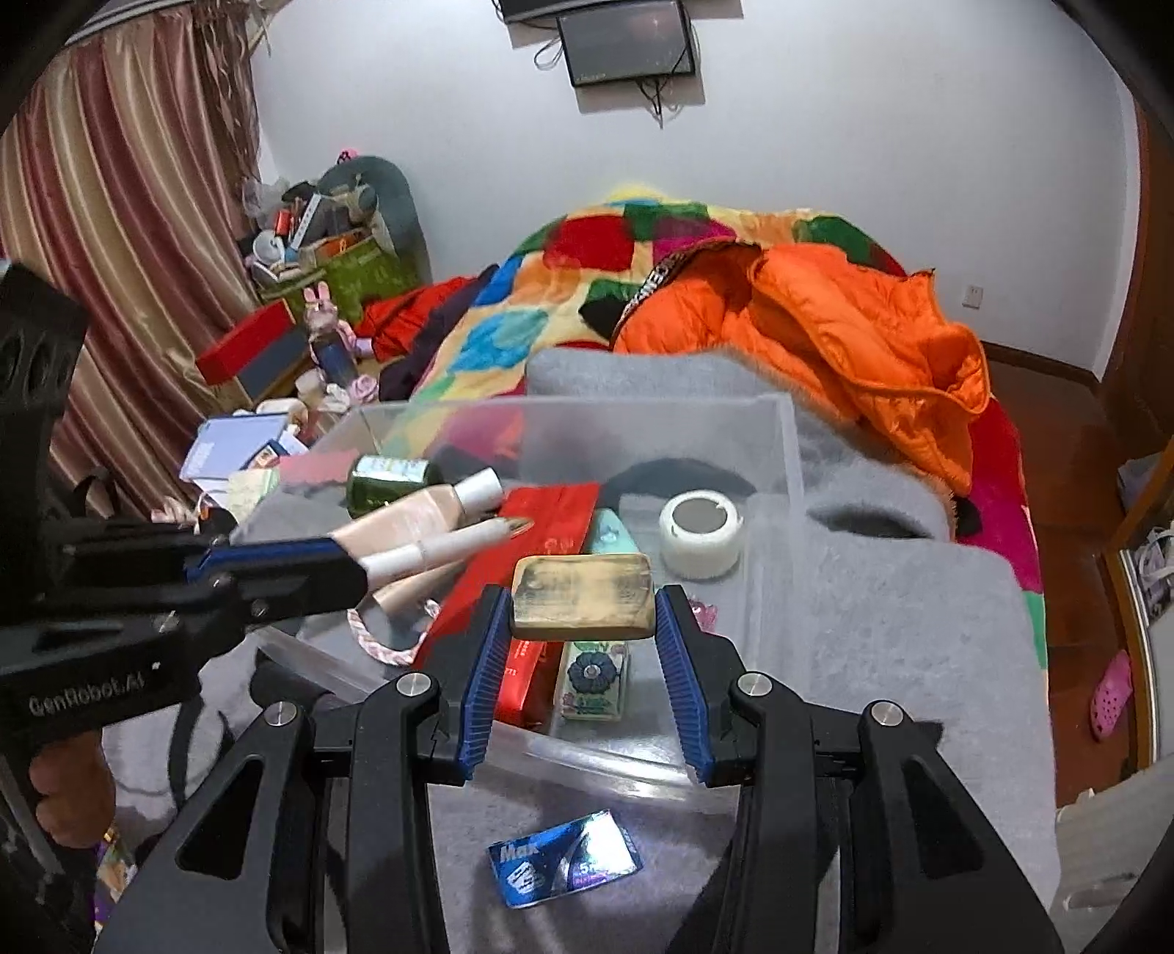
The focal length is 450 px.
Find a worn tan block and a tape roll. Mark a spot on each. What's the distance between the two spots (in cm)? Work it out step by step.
Worn tan block: pixel (582, 595), depth ≈ 12.0 cm
Tape roll: pixel (701, 533), depth ≈ 20.3 cm
Offset in the image plane ≈ 5.6 cm
Depth offset = 20.3 - 12.0 = 8.3 cm
Straight-line distance = √(offset in the image plane² + depth offset²) = √(5.6² + 8.3²) = 10.0 cm
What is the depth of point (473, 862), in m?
0.124
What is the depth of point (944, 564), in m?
0.172
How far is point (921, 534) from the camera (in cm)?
24.0
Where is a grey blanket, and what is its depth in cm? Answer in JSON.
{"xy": [903, 646], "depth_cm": 14.8}
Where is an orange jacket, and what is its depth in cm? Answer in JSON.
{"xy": [822, 346], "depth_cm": 30.1}
